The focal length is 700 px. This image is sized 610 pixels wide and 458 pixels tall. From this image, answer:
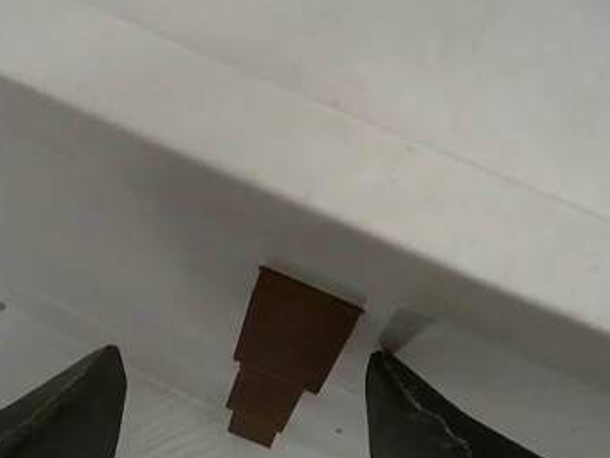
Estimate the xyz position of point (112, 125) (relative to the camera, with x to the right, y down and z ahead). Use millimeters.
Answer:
(-27, -14, 97)

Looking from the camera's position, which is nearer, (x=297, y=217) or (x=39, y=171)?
(x=297, y=217)

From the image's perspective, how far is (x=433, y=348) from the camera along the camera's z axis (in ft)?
0.418

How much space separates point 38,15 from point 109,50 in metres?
0.012

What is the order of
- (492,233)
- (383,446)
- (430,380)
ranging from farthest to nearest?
(430,380) > (383,446) > (492,233)

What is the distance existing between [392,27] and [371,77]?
0.010 meters

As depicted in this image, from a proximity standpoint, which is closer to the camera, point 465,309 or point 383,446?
point 465,309

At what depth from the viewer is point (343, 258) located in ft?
0.346

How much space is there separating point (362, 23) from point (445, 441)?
6.7cm

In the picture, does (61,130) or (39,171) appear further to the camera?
(39,171)

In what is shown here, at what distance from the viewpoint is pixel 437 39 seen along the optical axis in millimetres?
117

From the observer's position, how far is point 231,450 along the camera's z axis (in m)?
0.316

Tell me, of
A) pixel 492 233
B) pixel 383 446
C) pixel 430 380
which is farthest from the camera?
pixel 430 380

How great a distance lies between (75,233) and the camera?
15.9cm

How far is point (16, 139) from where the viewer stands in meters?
0.118

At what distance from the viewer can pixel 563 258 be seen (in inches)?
3.73

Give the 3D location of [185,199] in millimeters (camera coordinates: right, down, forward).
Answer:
(-19, -4, 110)

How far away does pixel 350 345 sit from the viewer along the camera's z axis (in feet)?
0.481

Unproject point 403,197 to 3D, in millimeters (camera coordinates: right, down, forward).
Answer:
(13, -4, 96)

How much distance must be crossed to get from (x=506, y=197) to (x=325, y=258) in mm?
28

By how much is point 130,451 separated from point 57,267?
145mm

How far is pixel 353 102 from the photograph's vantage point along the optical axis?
0.111 m
